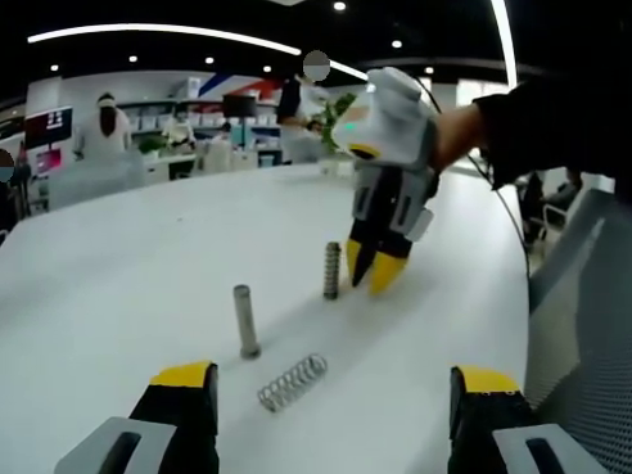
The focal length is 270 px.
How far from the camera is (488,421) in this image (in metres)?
0.055

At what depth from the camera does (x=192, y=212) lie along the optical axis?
573mm

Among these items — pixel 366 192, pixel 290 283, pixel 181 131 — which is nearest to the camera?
pixel 366 192

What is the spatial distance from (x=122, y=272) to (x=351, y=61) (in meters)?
5.443

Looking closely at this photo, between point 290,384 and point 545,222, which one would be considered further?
point 545,222

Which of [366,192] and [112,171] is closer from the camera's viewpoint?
[366,192]

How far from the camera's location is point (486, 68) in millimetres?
3339

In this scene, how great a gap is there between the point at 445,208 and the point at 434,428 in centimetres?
64.1

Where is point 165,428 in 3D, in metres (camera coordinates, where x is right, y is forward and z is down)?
(-0.047, 0.057, 0.056)

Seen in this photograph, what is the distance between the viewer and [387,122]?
193 mm

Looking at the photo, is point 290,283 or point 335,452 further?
point 290,283

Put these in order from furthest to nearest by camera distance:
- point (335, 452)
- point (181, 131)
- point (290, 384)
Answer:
point (181, 131) → point (290, 384) → point (335, 452)

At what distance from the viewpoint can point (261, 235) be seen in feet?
1.441

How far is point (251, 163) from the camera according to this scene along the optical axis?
3203 mm

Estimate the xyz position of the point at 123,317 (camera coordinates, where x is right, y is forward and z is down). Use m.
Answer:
(-0.194, 0.214, 0.079)

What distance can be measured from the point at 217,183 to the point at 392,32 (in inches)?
154.87

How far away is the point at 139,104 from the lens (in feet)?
11.077

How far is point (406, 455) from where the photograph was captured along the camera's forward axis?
0.110m

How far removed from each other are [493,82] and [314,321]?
5270 millimetres

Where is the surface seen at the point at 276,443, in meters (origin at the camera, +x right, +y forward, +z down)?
(-0.026, 0.122, 0.117)

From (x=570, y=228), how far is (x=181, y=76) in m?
5.264

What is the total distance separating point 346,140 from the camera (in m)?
0.213

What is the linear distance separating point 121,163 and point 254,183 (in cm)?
66.3
